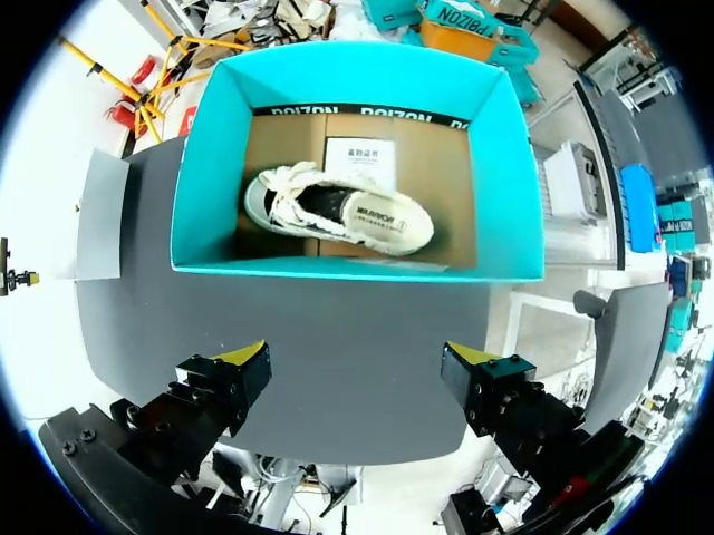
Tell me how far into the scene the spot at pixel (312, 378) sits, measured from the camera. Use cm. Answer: 34.9 centimetres
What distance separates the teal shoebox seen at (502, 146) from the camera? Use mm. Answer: 250 millimetres
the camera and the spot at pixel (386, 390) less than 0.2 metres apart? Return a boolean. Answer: false
